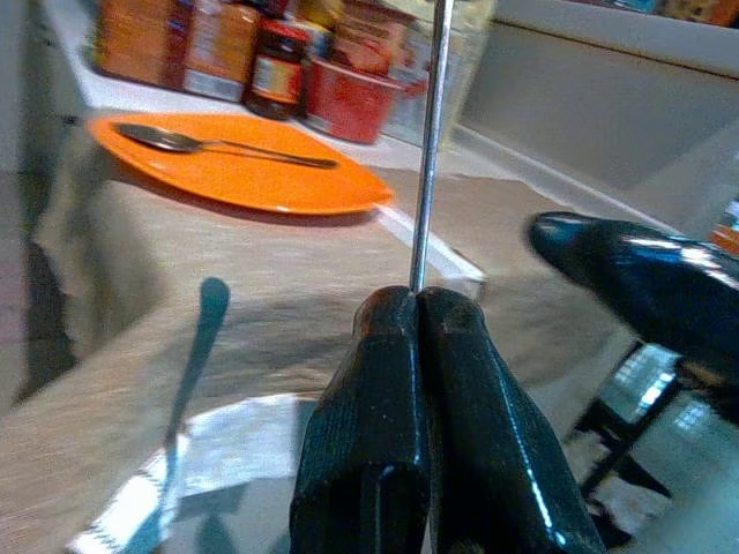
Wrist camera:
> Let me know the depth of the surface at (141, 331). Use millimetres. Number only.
218
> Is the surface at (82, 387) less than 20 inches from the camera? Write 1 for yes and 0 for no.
1
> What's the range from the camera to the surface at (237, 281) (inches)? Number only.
9.9
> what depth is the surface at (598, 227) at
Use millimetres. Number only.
142
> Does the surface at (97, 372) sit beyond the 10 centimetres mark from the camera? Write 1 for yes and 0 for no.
1
